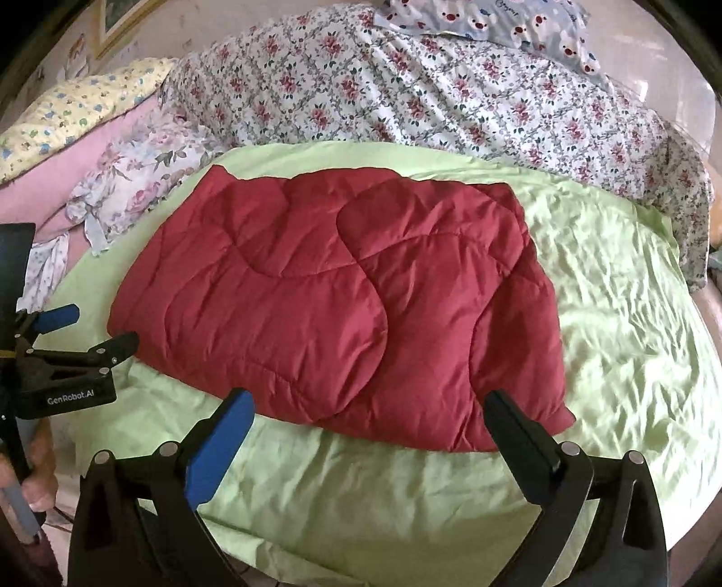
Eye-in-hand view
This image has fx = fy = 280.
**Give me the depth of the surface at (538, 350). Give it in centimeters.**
Close to 17.5 cm.

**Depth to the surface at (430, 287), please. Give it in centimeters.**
It's 20.7 cm away.

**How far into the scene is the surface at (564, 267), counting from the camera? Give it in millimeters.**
I'd say 329 mm.

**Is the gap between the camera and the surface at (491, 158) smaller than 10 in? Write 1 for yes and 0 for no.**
0

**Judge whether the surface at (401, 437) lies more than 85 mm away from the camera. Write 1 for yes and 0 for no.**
1

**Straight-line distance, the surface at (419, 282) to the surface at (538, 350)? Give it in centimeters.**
~10.5 cm

